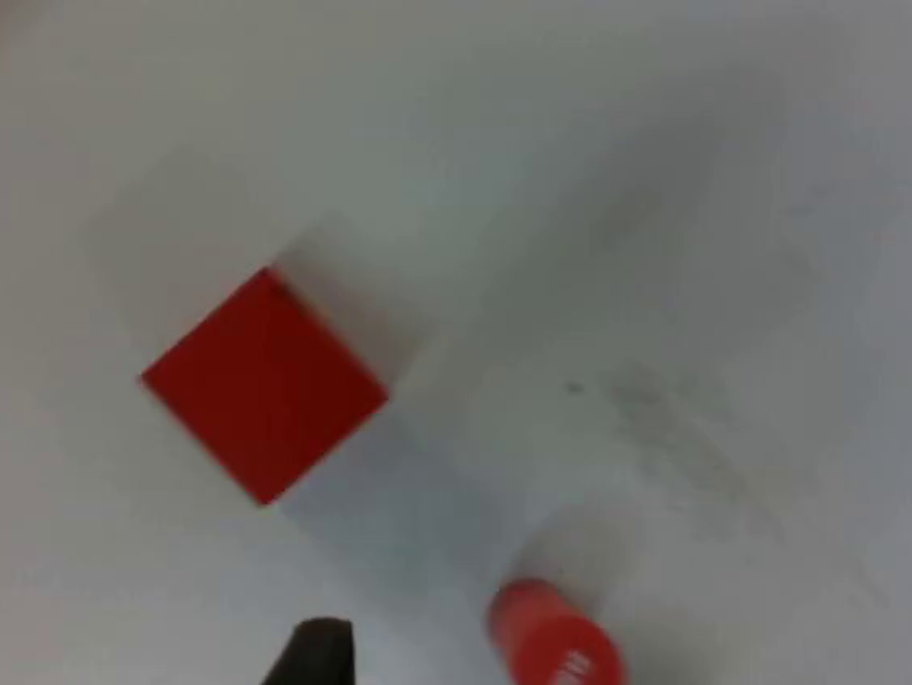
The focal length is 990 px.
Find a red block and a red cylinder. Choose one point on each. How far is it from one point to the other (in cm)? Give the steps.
Red block: at (262, 379), depth ≈ 25.4 cm
Red cylinder: at (561, 659), depth ≈ 24.8 cm
Difference in the image plane ≈ 10.3 cm
Depth difference = 25.4 - 24.8 = 0.6 cm
Straight-line distance = sqrt(difference in the image plane^2 + depth difference^2) = sqrt(10.3^2 + 0.6^2) = 10.3 cm
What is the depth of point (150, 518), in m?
0.299
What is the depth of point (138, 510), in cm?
29.9
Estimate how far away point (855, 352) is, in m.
0.312
